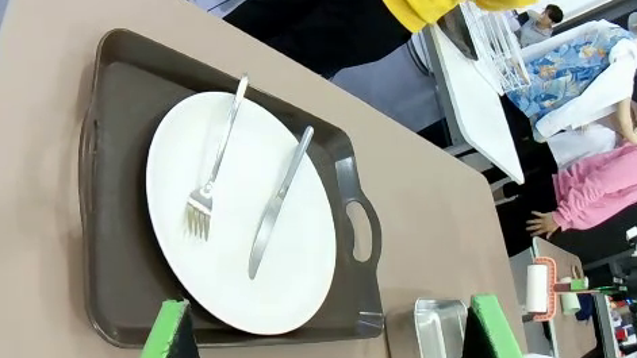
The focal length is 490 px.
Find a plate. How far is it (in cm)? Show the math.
Location: (237, 235)
Endpoints: (212, 92), (269, 335)
Apparent size = sqrt((269 - 212)^2 + (335 - 92)^2) = 250 px
Physical size: about 25.1 cm
Distance from the camera = focal length * physical size / apparent size = 490 * 25.1 / 250 = 49.2 cm
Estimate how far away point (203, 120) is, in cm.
48.3
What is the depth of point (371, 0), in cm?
110.3
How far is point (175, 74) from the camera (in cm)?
47.9
